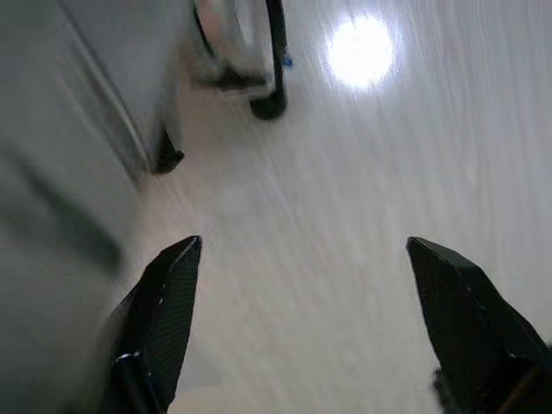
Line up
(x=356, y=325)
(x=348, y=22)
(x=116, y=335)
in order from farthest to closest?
1. (x=356, y=325)
2. (x=348, y=22)
3. (x=116, y=335)

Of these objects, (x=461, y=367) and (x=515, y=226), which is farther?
(x=515, y=226)

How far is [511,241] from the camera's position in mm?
614

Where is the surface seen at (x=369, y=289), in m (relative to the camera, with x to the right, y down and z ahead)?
(0.175, 0.165, 0.662)

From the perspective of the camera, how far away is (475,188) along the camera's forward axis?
58.0cm

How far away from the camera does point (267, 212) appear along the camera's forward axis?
605mm

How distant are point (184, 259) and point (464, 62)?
0.556 m

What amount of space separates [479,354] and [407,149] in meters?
0.522

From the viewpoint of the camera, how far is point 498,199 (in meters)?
0.587

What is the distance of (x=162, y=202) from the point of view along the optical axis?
60.3 cm

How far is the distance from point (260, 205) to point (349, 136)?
0.187 meters

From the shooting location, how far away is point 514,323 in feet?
0.231

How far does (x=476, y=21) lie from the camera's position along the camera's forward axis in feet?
1.620

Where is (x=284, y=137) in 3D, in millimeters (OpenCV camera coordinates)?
(11, -103, 557)

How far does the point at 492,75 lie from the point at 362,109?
19.4cm

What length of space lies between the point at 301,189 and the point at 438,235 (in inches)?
10.16

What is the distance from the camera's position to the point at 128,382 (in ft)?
0.212

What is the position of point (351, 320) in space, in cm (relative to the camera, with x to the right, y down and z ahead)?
(14.7, 23.4, 69.1)

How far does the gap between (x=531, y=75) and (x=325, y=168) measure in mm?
329

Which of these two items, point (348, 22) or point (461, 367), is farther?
point (348, 22)

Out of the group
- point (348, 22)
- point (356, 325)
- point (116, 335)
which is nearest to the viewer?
point (116, 335)

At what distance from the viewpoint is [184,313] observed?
0.092 metres
